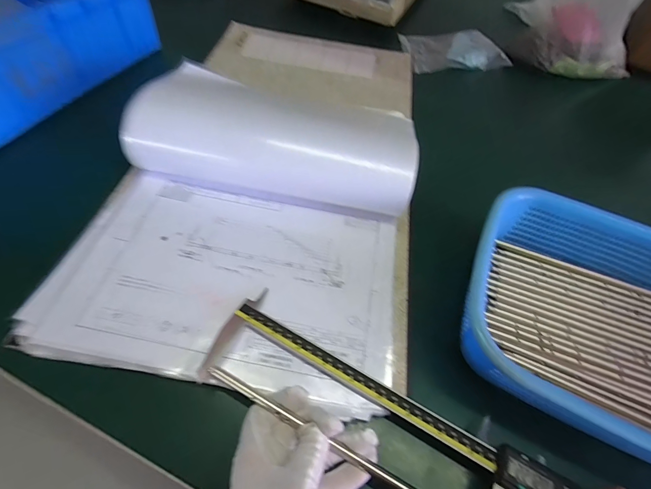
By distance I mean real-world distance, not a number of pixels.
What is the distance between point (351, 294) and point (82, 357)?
23.5 centimetres

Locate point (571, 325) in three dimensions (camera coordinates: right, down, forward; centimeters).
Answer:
(23.9, 7.9, 31.5)

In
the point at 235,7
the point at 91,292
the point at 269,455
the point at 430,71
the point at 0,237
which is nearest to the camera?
the point at 269,455

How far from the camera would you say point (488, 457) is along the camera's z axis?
0.799 feet

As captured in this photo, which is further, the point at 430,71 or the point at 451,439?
the point at 430,71

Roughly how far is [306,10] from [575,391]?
0.78m

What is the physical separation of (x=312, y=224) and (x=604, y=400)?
30.8cm

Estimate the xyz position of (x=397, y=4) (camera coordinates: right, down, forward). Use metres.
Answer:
(0.128, -0.427, 0.575)

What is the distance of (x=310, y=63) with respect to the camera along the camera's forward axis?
0.55 m

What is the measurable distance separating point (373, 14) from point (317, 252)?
516 millimetres

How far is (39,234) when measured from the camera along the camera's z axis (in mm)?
404

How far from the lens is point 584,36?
51.5 centimetres

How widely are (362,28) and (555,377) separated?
2.187ft

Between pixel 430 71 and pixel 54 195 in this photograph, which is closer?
pixel 54 195

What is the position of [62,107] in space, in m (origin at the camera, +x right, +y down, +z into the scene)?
(-0.362, -0.188, 0.443)

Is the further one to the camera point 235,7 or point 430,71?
point 235,7

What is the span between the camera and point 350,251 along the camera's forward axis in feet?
1.14

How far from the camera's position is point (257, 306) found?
0.30 metres

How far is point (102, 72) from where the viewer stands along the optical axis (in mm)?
473

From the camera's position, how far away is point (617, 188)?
56.0 cm

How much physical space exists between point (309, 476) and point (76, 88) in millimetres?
556

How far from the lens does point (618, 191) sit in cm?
55.8

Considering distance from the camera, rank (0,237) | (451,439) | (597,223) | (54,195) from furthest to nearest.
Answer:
(54,195), (0,237), (597,223), (451,439)
